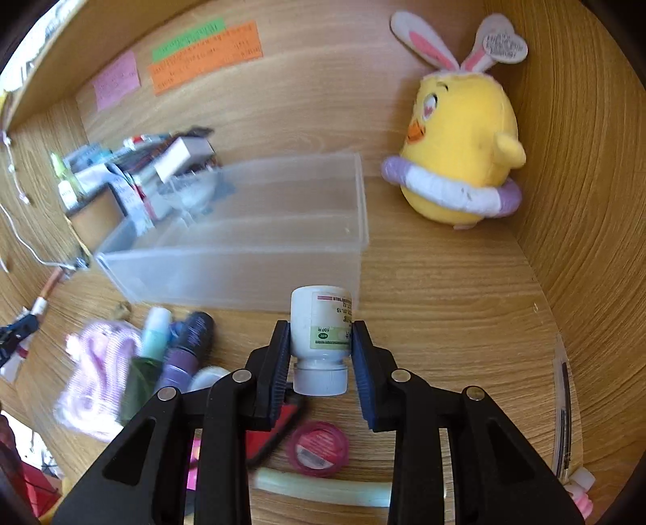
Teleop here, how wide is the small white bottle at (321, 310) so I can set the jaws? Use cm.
2.6 cm.
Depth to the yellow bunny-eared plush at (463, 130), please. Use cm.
16.5 cm.
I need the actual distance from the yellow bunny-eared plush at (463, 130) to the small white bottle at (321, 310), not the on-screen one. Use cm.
19.5 cm.
